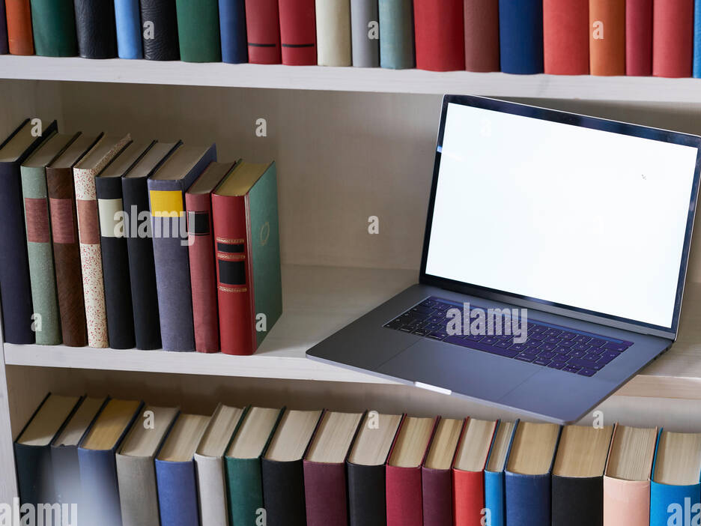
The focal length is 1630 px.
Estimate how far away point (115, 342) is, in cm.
171.4
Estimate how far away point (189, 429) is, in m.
1.835
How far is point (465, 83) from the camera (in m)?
1.583
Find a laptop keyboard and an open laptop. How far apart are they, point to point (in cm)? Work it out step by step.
Laptop keyboard: pixel (526, 351), depth ≈ 167.9 cm
Open laptop: pixel (538, 262), depth ≈ 175.8 cm
Offset across the image ≈ 9.7 cm
Depth offset = 175.8 - 167.9 = 7.9 cm
Distance = √(offset across the image² + depth offset²) = √(9.7² + 7.9²) = 12.5 cm
